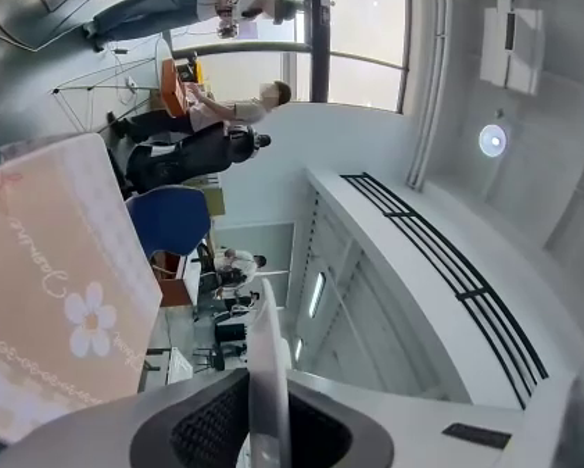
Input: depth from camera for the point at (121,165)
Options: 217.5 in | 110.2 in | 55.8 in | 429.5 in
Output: 55.8 in
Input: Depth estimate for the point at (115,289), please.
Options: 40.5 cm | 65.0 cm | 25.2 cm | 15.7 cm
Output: 40.5 cm
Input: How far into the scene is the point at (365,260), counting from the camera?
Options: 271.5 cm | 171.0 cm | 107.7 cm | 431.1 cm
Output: 271.5 cm
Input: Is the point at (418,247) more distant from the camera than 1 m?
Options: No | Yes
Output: Yes
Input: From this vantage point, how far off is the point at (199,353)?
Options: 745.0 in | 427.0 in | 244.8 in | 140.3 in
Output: 140.3 in
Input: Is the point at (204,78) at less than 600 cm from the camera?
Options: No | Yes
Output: Yes
